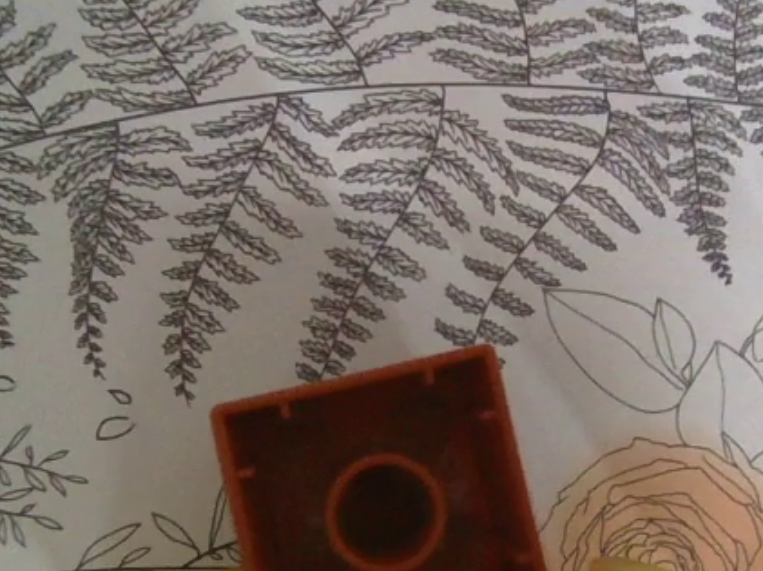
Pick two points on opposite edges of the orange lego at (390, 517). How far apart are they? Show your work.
True span ≈ 3.1 cm
Endpoints: (243, 553), (524, 486)
Span in pixels = √((524 - 243)² + (553 - 486)²) = 289 px
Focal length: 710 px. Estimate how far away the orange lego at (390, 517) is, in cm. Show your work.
Depth = focal length × true span / span in pixels = 710 × 3.1 / 289 = 7.6 cm
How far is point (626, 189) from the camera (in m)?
0.11
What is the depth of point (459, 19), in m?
0.11
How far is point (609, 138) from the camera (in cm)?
10.7
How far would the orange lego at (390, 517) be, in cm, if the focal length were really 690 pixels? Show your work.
Depth = focal length × true span / span in pixels = 690 × 3.1 / 289 = 7.4 cm
